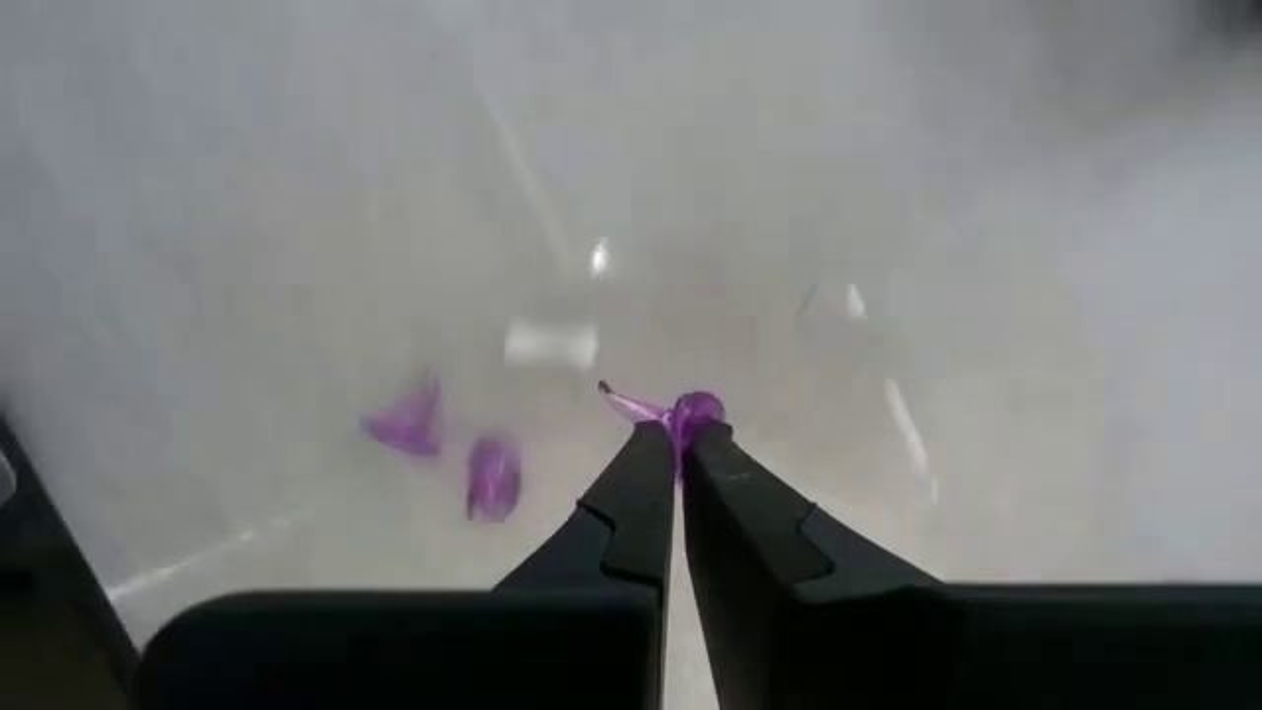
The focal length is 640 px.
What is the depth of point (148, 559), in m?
0.19
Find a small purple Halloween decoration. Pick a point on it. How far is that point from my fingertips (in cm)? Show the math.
Where the fingertips would meet: pixel (689, 459), depth ≈ 10.9 cm
Small purple Halloween decoration: pixel (493, 454), depth ≈ 17.7 cm
Ahead = object depth − fingertip depth = 17.7 − 10.9 = 6.8 cm
Right of the fingertips ≈ -4.7 cm
Down from the fingertips ≈ 1.0 cm
Straight-line distance = √(ahead² + right² + down²) = √(6.8² + (-4.7)² + 1.0²) = 8.3 cm
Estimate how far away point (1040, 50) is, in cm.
15.4
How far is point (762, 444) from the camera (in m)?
0.17
